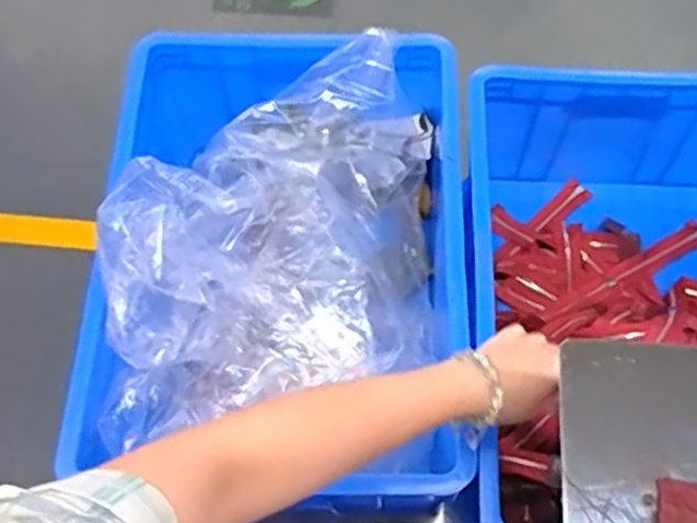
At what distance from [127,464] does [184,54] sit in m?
0.579

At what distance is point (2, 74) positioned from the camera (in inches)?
83.67

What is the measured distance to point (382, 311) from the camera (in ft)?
2.860

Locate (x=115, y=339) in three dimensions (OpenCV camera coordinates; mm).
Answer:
(-221, 76, 721)

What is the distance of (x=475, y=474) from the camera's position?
0.621 metres

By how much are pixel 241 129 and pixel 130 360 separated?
0.282 metres

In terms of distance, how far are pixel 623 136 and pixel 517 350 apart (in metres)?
0.438

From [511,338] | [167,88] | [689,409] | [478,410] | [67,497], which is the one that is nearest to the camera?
[67,497]

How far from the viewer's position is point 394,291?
0.878m

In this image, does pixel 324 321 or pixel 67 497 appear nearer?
pixel 67 497

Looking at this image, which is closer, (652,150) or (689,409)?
(689,409)

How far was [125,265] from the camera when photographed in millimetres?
719

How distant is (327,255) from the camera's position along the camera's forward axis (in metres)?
0.855

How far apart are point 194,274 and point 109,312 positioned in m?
0.101

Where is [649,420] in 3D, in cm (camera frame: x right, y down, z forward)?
(19.3, 10.2, 45.8)

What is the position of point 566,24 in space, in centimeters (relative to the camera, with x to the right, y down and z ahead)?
(67.4, -72.9, 228.2)

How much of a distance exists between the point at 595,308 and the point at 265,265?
0.392 meters

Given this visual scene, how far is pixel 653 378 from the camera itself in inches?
18.53

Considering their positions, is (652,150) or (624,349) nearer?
(624,349)

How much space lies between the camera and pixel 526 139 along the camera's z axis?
3.025 feet

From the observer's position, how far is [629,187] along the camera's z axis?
98.2 cm

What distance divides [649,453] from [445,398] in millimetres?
139

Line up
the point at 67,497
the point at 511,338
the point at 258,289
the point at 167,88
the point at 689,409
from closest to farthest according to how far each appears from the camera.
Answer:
the point at 67,497
the point at 689,409
the point at 511,338
the point at 258,289
the point at 167,88
